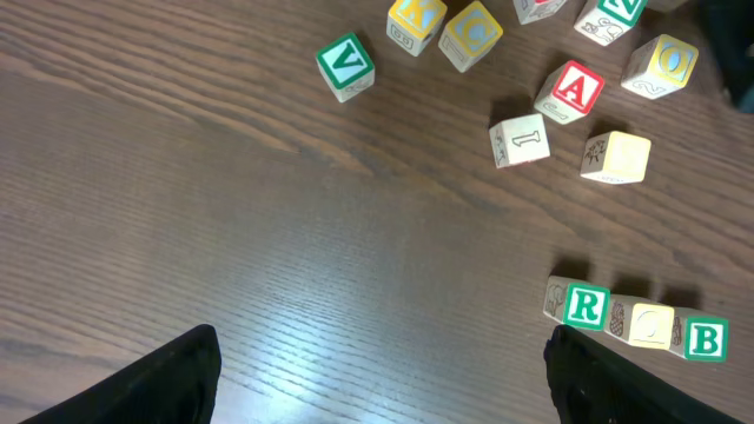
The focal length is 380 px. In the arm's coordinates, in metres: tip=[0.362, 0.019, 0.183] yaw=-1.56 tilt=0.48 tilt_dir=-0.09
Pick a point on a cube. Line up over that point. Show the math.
Cube: pixel (616, 158)
Spot straight below the gripper: (364, 263)
Gap right in the image ≈ 0.172 m
Gap up in the image ≈ 0.077 m
Image right, in the arm's axes = (cos(yaw), sin(yaw)) = (cos(-1.56), sin(-1.56)) = (0.011, -1.000)
Image up, in the arm's axes = (-sin(yaw), cos(yaw)) = (1.000, 0.011)
Move = gap right × image right + gap up × image up = 0.172 × (0.011, -1.000) + 0.077 × (1.000, 0.011) = (0.079, -0.171) m
Goal = tip + move = (0.362, 0.019) + (0.079, -0.171) = (0.441, -0.152) m
Distance to move = √(0.079² + (-0.171)²) = 0.188 m
Already lined up (within 0.02 m)? 0.188 ≥ 0.02, so no
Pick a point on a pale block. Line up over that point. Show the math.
Pale block: pixel (516, 134)
Spot straight below the gripper: (364, 263)
Gap right in the image ≈ 0.101 m
Gap up in the image ≈ 0.092 m
Image right, in the arm's axes = (cos(yaw), sin(yaw)) = (cos(-1.56), sin(-1.56)) = (0.011, -1.000)
Image up, in the arm's axes = (-sin(yaw), cos(yaw)) = (1.000, 0.011)
Move = gap right × image right + gap up × image up = 0.101 × (0.011, -1.000) + 0.092 × (1.000, 0.011) = (0.093, -0.100) m
Goal = tip + move = (0.362, 0.019) + (0.093, -0.100) = (0.455, -0.081) m
Distance to move = √(0.093² + (-0.100)²) = 0.137 m
Already lined up (within 0.02 m)? 0.137 ≥ 0.02, so no
